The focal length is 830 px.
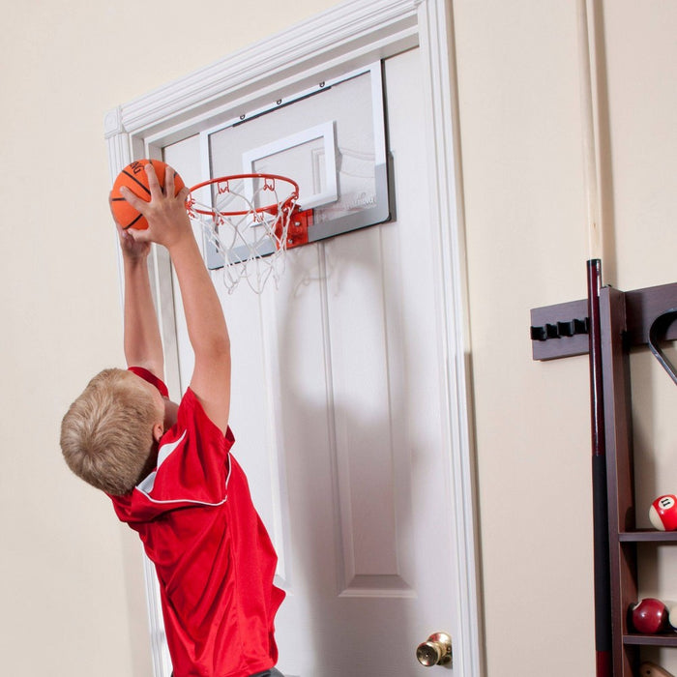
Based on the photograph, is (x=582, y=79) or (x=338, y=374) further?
(x=338, y=374)

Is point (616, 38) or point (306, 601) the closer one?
point (616, 38)

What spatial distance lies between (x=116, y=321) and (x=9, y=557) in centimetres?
90

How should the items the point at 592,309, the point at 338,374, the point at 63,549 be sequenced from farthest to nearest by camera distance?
the point at 63,549, the point at 338,374, the point at 592,309

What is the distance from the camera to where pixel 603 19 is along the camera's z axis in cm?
143

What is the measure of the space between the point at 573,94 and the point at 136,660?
1.81m

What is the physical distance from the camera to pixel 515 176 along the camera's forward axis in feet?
5.06

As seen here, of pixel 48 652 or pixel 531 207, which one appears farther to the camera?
pixel 48 652

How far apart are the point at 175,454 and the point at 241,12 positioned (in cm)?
117

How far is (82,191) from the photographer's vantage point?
2387 mm

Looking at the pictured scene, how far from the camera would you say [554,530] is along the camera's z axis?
147 cm

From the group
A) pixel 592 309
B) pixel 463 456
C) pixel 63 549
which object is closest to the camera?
pixel 592 309

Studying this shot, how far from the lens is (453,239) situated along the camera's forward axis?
5.24 feet

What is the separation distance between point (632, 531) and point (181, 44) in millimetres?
1602

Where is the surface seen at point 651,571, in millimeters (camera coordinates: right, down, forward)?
(509, 378, 1356)

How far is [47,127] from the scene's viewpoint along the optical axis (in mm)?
2486

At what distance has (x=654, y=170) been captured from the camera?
138 centimetres

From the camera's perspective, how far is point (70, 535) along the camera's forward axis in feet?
7.97

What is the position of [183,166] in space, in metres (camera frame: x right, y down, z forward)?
(-0.42, -0.46, 2.24)

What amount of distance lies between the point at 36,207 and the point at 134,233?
1.06 m

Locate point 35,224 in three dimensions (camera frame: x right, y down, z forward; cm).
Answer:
(-92, -34, 253)

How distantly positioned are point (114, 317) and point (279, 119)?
2.39 feet

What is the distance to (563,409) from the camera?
1468 millimetres
